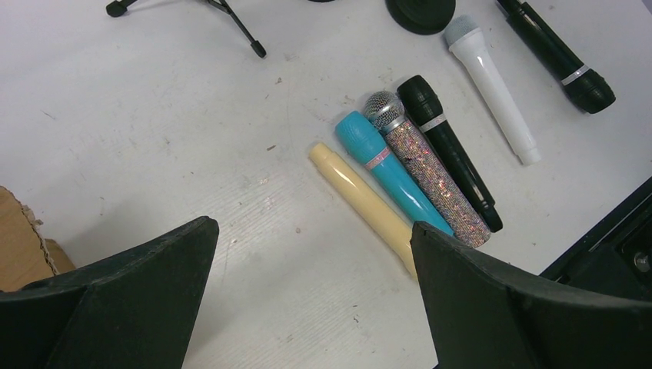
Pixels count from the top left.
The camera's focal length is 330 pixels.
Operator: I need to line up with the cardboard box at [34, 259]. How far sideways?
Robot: left by 18.8 cm
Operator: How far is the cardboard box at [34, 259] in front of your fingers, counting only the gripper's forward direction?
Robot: 1.8 cm
